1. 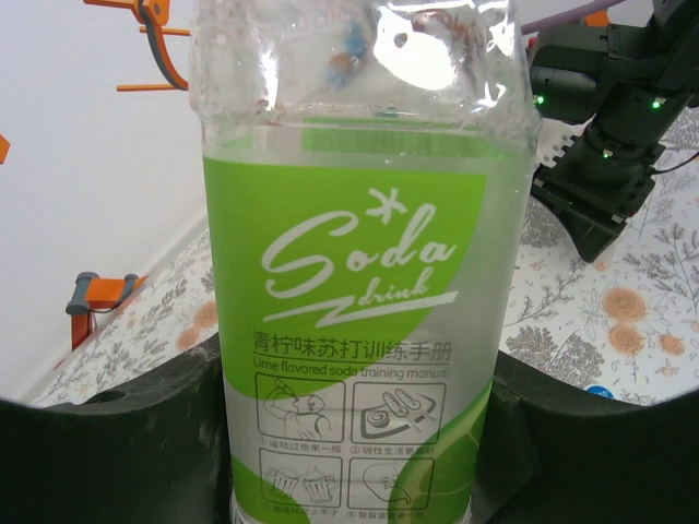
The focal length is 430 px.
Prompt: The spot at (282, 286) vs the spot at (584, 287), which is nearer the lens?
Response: The spot at (282, 286)

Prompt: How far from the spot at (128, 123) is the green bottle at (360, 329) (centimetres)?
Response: 61.0 centimeters

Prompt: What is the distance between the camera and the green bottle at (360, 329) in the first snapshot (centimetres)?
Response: 6.9 centimeters

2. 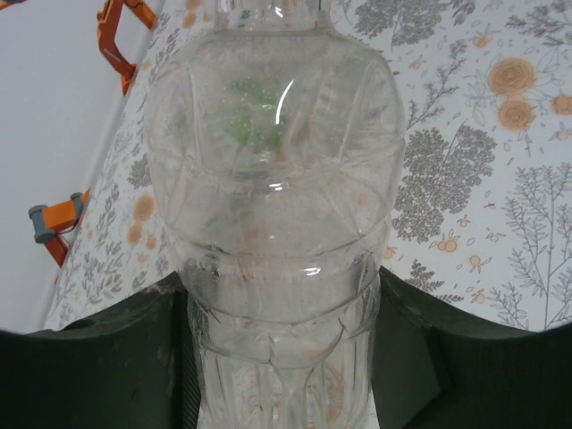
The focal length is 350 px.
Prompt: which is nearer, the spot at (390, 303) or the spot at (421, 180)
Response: The spot at (390, 303)

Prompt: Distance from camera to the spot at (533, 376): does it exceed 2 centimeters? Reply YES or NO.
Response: YES

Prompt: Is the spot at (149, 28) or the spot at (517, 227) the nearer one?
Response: The spot at (517, 227)

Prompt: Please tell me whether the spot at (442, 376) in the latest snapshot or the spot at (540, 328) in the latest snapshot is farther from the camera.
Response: The spot at (540, 328) in the latest snapshot

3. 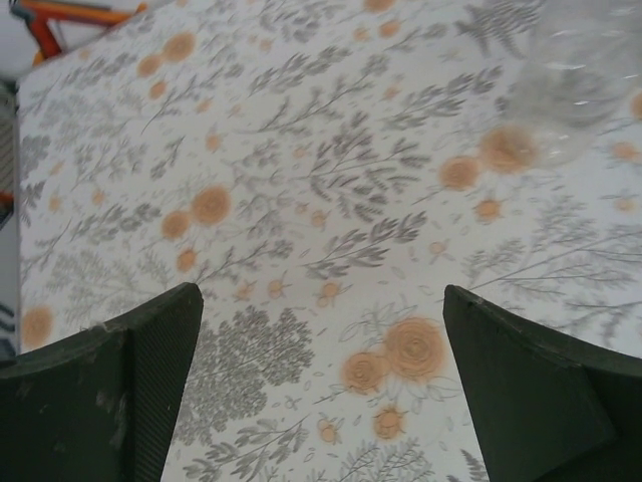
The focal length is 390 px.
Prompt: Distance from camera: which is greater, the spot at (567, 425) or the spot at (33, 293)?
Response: The spot at (33, 293)

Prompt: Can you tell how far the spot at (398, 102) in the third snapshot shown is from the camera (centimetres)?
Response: 34.7 centimeters

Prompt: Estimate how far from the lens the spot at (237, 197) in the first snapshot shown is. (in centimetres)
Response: 6.4 centimeters

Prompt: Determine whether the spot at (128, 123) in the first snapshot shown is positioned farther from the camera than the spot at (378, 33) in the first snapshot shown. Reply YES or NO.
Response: YES

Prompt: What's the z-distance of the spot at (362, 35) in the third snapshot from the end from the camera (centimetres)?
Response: 6.5 centimeters

